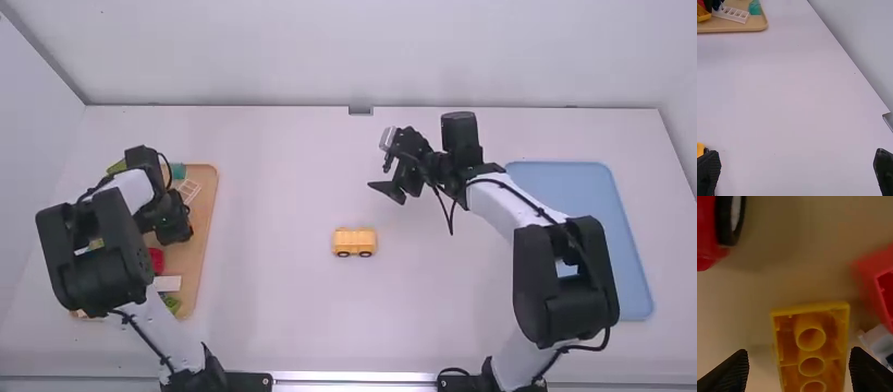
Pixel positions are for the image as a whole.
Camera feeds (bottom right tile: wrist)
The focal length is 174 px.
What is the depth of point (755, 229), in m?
0.076
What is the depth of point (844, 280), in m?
0.091
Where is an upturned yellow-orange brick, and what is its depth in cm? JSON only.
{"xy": [811, 368], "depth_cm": 8.4}
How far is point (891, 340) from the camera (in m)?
0.091
